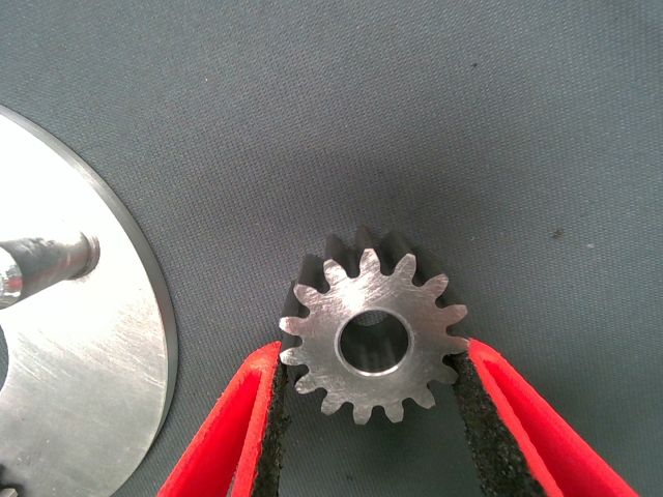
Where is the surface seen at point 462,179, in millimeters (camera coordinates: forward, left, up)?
(100, -32, 19)

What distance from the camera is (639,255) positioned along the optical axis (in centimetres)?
10.5

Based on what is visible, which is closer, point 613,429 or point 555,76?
point 555,76

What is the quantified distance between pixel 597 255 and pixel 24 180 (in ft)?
0.475

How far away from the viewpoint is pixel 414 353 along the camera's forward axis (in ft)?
0.279

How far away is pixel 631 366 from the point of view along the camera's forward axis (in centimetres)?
11.3

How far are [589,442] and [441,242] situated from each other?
0.262 feet

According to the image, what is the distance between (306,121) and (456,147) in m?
0.037

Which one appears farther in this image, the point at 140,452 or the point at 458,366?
the point at 140,452

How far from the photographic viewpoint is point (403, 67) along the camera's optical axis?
0.093 metres

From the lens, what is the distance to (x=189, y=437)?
11.9 centimetres

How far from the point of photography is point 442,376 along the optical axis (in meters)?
0.087

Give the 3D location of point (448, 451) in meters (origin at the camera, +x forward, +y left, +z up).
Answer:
(0.121, -0.035, -0.060)

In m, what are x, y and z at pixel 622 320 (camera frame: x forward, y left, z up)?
(0.110, -0.080, -0.018)

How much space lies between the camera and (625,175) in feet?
0.327

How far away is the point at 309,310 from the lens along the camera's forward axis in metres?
0.083

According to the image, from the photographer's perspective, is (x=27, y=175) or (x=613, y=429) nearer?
(x=27, y=175)

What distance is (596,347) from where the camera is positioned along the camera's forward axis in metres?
0.112

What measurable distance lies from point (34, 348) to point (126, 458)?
4.0 cm

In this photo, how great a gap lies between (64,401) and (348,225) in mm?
92
